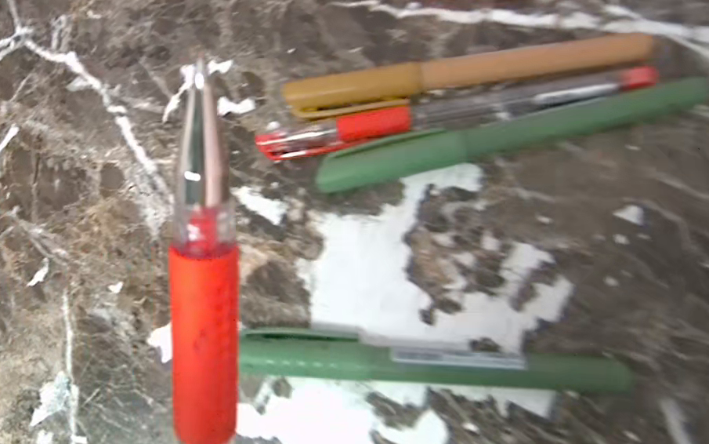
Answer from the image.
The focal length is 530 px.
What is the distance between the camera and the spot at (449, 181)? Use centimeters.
23.5 cm.

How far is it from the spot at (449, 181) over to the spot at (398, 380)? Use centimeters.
It comes to 7.6 cm.

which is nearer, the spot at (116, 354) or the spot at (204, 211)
Going with the spot at (204, 211).

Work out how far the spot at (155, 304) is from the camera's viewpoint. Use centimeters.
Roughly 23.6 cm from the viewpoint.

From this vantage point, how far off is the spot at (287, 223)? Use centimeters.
Close to 23.8 cm.

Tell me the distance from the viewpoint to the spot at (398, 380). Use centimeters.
Close to 21.7 cm.

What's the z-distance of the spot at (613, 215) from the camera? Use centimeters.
About 22.8 cm.

